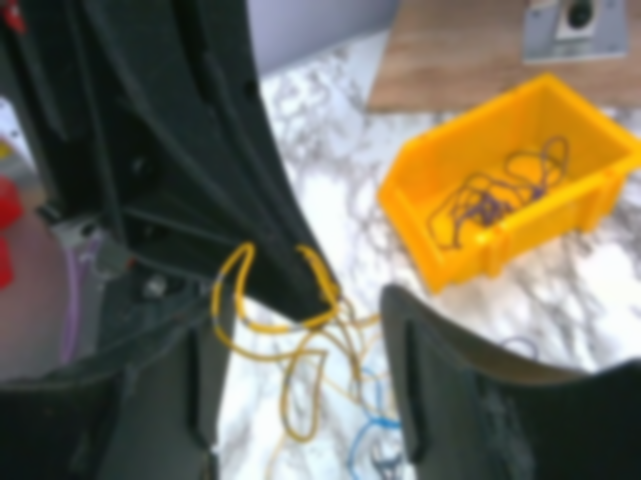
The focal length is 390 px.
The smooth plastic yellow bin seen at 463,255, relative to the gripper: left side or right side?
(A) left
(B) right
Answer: B
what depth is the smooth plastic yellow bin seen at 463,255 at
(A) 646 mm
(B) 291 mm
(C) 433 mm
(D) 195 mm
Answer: B
